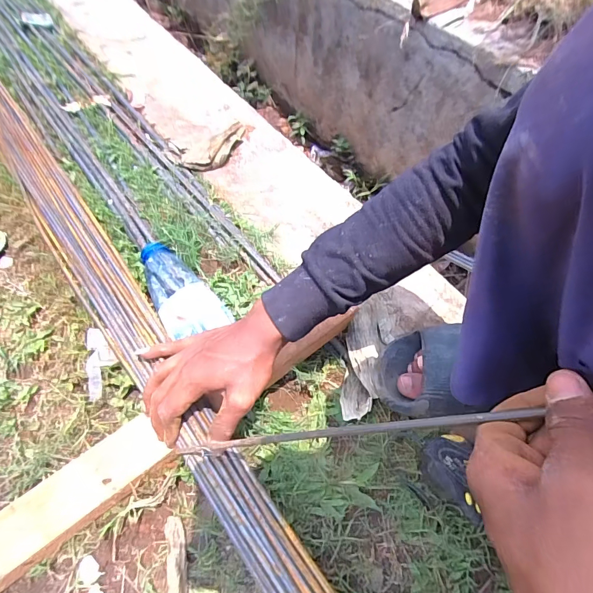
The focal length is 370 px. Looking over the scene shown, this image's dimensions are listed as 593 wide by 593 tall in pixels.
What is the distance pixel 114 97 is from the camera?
772 mm

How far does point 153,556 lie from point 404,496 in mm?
266

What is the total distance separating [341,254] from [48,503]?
0.366m

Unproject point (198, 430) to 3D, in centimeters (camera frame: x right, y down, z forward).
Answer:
(-9.8, 13.4, 36.9)

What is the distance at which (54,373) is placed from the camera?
44.9 cm

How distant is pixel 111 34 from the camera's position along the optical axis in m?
0.897

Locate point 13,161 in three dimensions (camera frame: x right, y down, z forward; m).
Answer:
(-0.447, -0.213, 0.583)

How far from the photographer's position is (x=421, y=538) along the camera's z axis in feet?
1.255

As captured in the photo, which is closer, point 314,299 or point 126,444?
point 314,299

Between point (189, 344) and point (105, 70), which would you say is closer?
point (189, 344)

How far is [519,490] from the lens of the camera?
157 millimetres

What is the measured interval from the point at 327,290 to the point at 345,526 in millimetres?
249

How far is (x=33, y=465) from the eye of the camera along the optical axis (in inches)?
15.45

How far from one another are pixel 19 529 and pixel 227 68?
5.779 feet

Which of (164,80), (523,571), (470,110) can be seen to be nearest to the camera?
(523,571)

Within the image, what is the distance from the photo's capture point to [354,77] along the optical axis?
48.80 inches

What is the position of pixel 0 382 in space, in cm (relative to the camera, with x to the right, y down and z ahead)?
(-35.3, 10.2, 44.0)

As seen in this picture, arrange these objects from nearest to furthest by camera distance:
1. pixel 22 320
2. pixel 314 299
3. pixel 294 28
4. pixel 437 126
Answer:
pixel 314 299 < pixel 22 320 < pixel 437 126 < pixel 294 28

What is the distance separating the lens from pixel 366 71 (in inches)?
46.71

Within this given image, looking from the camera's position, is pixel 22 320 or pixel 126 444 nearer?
pixel 126 444

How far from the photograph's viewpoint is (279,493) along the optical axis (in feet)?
1.294

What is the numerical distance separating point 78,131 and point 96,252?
1.136 feet

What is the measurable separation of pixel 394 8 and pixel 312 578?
4.242ft
